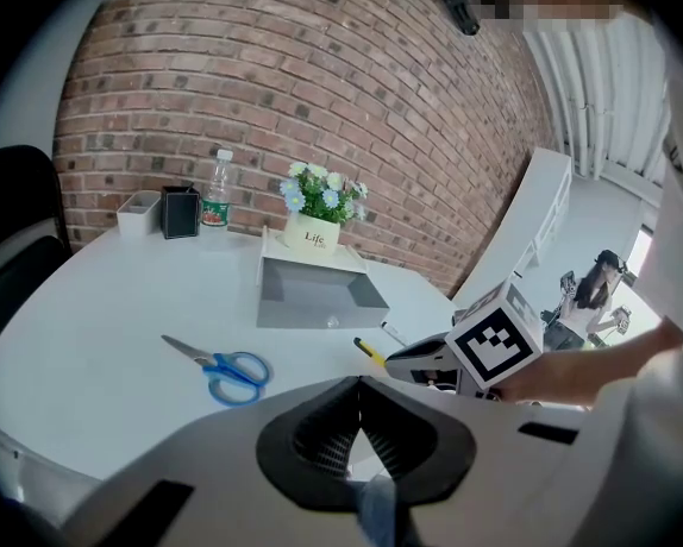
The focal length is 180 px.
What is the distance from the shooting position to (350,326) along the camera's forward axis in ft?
1.086

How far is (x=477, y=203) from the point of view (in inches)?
34.09

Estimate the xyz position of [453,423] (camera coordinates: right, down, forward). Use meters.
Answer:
(0.040, 0.054, 0.045)

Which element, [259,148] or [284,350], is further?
[259,148]

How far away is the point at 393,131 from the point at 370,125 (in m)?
0.091

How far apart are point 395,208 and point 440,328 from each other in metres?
0.504

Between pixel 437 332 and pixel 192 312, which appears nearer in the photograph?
pixel 192 312

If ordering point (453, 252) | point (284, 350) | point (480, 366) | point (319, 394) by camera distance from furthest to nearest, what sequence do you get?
point (453, 252)
point (284, 350)
point (480, 366)
point (319, 394)

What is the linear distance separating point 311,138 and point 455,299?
134.4 centimetres

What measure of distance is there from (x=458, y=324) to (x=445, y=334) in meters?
0.091

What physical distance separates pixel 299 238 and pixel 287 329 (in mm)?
188

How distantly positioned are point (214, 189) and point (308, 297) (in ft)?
1.027

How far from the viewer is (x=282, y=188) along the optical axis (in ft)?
1.032

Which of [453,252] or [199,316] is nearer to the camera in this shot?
[199,316]

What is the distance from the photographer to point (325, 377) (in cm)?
22.7

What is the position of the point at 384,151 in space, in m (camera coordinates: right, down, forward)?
(0.148, -0.438, 0.566)

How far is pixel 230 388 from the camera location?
16.7 cm

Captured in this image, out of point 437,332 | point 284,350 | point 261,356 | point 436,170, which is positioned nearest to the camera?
point 261,356

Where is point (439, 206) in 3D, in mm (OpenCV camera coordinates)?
(474, -337, 783)

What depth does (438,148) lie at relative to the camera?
2.014 feet

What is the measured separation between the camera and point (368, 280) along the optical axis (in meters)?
0.417

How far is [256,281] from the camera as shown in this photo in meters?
0.361

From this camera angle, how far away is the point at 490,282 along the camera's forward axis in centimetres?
98.7
